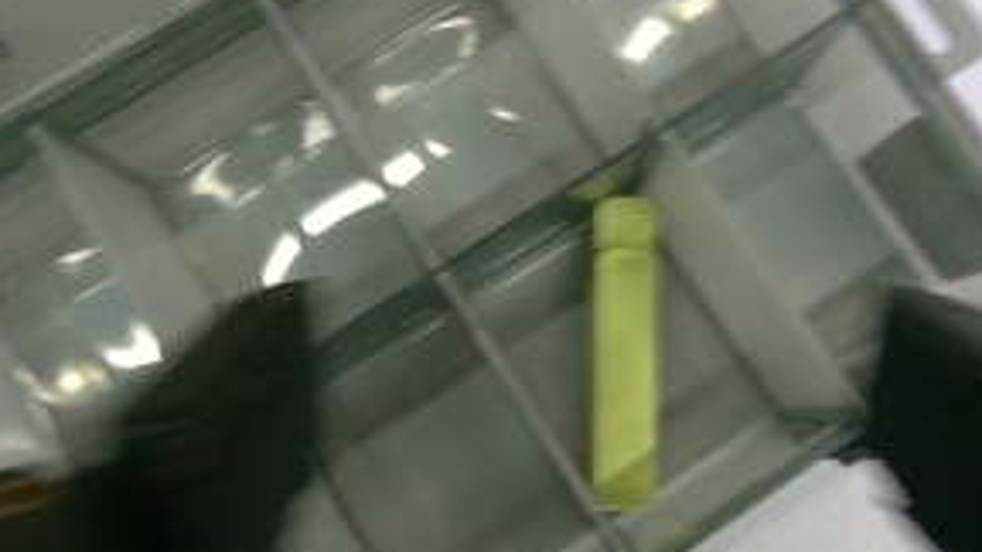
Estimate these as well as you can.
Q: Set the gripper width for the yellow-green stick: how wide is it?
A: Approximately 1.4 centimeters.
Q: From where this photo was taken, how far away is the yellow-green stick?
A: Approximately 15.8 centimeters.
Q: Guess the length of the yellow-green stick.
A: Approximately 6.8 centimeters.
